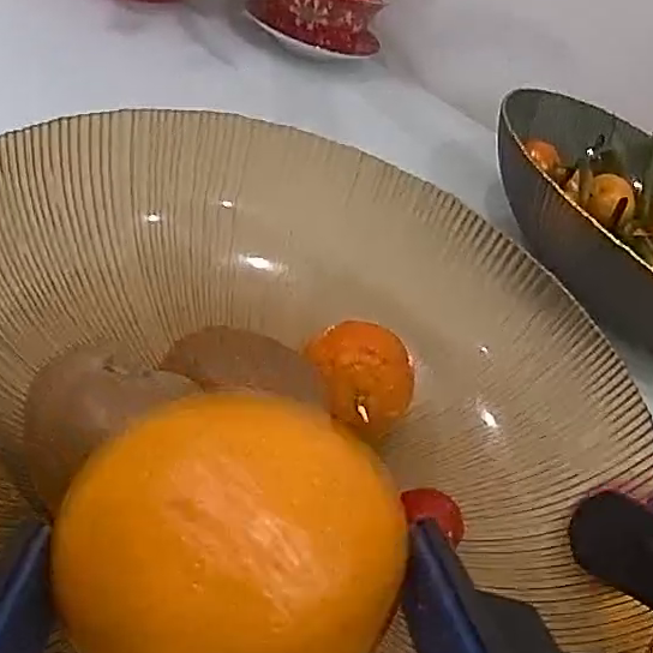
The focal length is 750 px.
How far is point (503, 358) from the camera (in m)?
0.30
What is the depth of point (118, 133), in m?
0.29
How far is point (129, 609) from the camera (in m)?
0.10
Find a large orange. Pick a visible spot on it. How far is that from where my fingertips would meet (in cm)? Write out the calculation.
Where the fingertips would meet: at (225, 545), depth ≈ 13.1 cm
Large orange: at (227, 545), depth ≈ 9.6 cm
Ahead = object depth - fingertip depth = 9.6 - 13.1 = -3.5 cm
Right of the fingertips ≈ 0.0 cm
Down from the fingertips ≈ -0.9 cm
Straight-line distance = √(ahead² + right² + down²) = √((-3.5)² + 0.0² + (-0.9)²) = 3.6 cm
